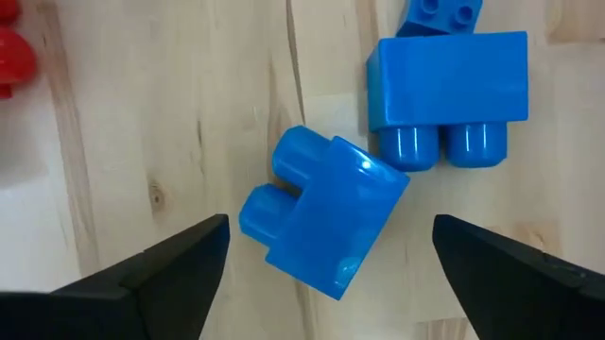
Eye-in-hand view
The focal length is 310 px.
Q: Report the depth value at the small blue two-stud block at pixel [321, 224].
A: 5.2 in
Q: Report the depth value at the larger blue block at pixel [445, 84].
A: 5.1 in
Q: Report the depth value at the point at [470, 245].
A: 3.4 in
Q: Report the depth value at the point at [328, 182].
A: 5.3 in
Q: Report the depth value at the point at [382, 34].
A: 6.3 in
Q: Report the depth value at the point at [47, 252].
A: 6.5 in
